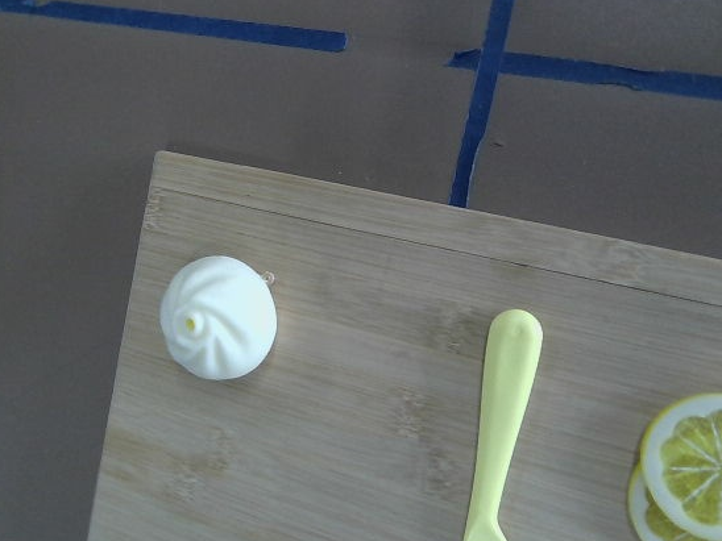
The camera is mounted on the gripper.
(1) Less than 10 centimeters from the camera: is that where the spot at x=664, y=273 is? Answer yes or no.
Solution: No.
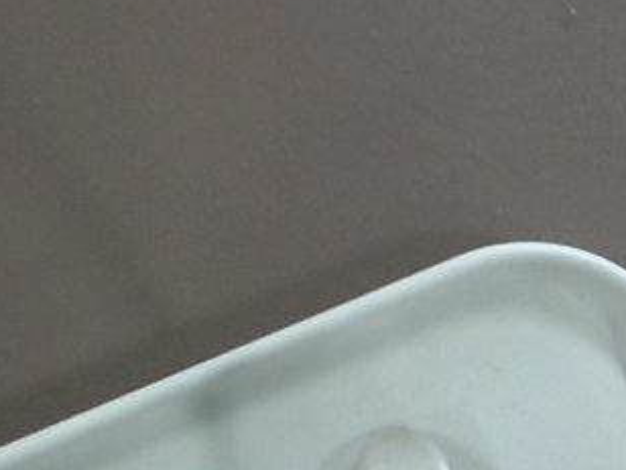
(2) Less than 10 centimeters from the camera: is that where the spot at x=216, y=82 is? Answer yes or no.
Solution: No.
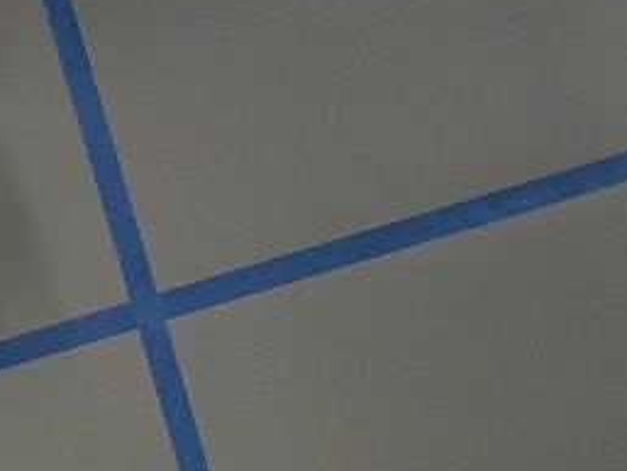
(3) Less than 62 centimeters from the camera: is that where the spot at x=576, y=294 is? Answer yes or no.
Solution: Yes.
